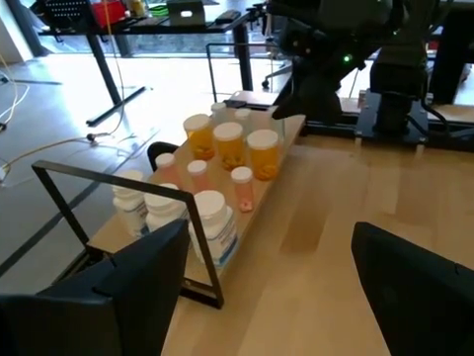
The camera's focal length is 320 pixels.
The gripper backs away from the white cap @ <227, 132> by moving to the right.
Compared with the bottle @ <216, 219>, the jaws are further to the right in the image.
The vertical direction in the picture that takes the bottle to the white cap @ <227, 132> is up.
